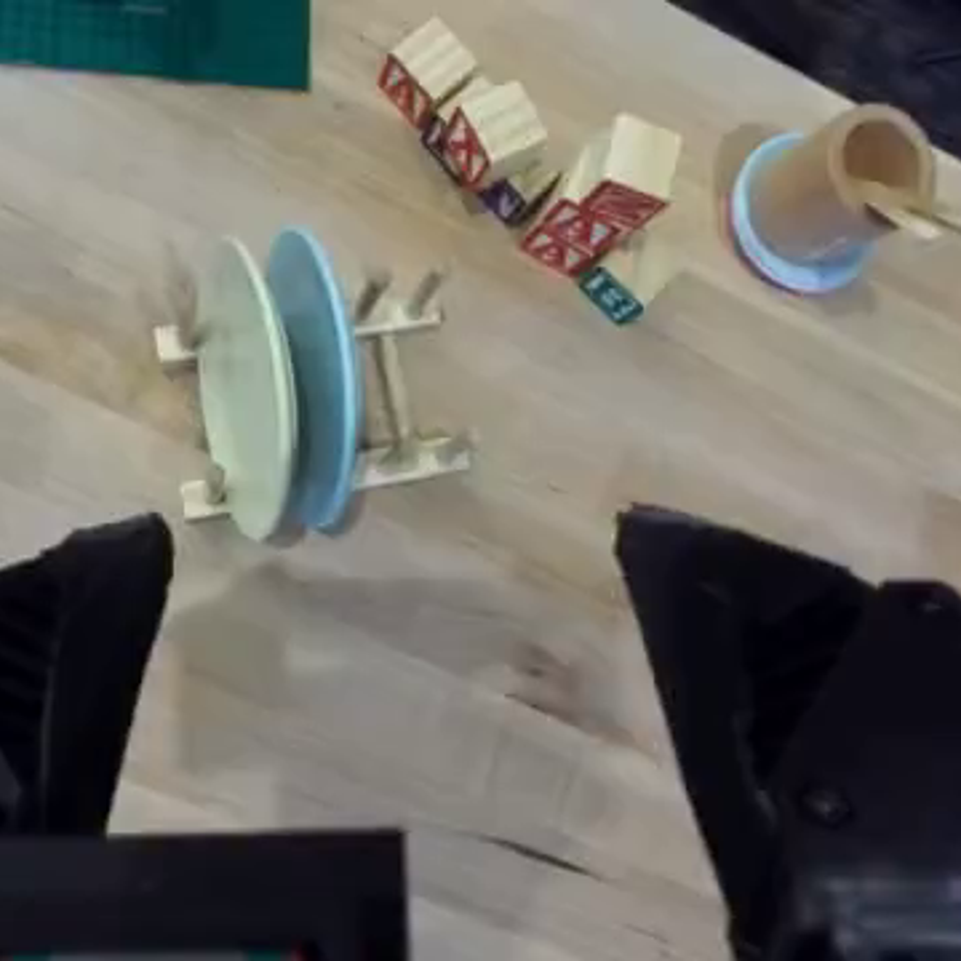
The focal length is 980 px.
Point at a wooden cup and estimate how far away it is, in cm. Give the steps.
Position in the image: (812, 217)
Edge pixels: (811, 136), (876, 238)
Size in pixels = √((876 − 811)² + (238 − 136)²) = 121 px
Real size ≈ 5.4 cm
Depth = focal length × real size / size in pixels = 980 × 5.4 / 121 = 43.7 cm
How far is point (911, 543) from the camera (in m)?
0.490
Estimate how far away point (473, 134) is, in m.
0.411
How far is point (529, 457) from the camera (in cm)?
45.6
